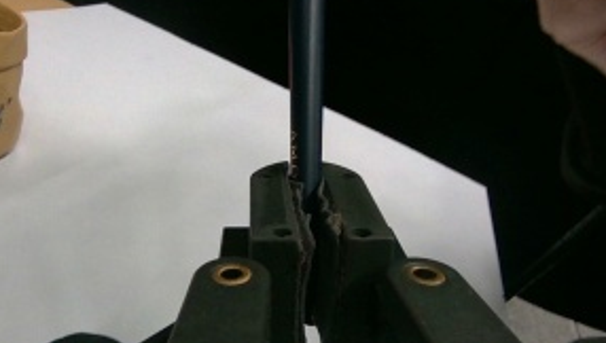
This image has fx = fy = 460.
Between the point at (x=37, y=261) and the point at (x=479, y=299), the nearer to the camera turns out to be the point at (x=479, y=299).
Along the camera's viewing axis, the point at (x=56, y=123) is 302 mm out.
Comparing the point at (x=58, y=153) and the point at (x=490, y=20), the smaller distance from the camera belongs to the point at (x=58, y=153).
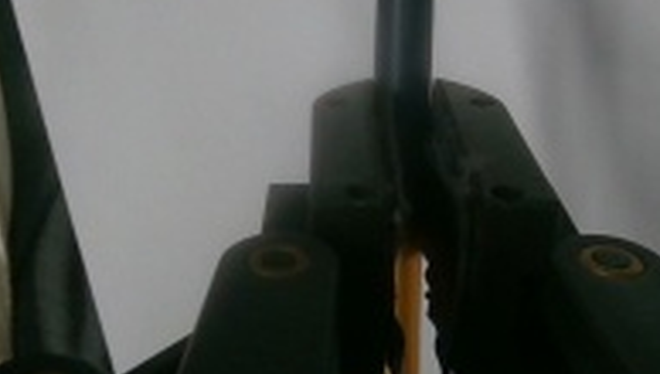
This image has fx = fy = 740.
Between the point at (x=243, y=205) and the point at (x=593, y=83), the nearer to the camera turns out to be the point at (x=593, y=83).
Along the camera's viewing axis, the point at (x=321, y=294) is 68 mm out.
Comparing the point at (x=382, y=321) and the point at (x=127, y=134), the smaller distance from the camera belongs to the point at (x=382, y=321).
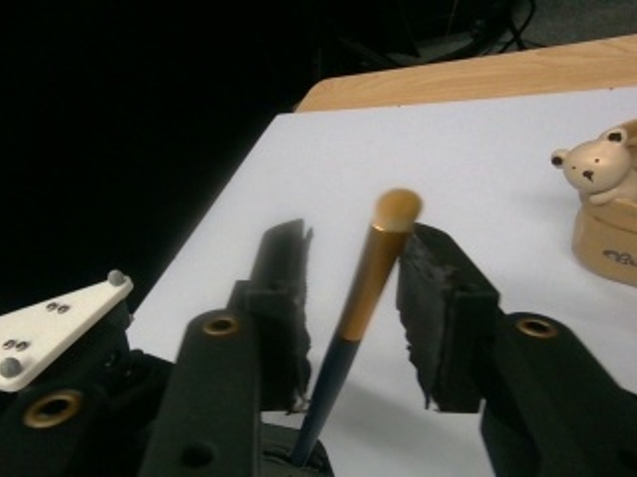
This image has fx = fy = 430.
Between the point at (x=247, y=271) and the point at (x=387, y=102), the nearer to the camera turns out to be the point at (x=247, y=271).
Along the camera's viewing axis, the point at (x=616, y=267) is 247 mm out.
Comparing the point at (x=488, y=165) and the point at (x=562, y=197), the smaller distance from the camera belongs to the point at (x=562, y=197).
